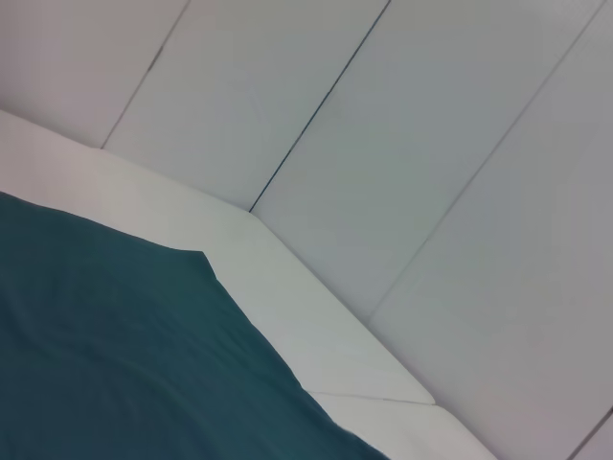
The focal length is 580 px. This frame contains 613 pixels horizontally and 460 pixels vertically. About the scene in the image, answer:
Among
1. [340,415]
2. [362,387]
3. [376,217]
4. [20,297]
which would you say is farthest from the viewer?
[376,217]

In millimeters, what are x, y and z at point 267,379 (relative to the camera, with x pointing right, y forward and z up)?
(-34, 608, -152)

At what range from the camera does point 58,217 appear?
63.7 centimetres

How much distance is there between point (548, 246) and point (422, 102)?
13.87 inches

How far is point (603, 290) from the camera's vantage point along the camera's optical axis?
2.692 feet

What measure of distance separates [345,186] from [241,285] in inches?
15.28

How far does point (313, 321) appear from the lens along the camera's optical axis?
2.895ft

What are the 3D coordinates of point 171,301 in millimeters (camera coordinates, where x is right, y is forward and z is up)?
(-140, 637, -73)

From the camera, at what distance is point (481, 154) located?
975 mm

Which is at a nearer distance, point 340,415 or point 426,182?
point 340,415

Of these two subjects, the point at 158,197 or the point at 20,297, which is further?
the point at 158,197

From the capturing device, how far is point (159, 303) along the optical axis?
0.61 metres

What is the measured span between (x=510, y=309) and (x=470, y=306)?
62mm

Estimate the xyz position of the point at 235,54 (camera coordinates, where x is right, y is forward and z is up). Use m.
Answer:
(-0.113, 1.023, 0.314)

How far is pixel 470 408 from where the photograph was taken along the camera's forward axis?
2.956 ft

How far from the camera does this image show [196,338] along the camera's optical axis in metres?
0.60

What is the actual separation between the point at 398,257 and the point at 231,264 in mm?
320

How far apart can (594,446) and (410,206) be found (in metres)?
0.46

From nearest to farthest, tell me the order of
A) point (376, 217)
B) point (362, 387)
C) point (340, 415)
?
point (340, 415)
point (362, 387)
point (376, 217)

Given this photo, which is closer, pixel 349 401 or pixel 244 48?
pixel 349 401

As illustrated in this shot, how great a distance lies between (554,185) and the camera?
893 millimetres

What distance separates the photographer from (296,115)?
1.18 meters

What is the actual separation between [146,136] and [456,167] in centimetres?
53.4
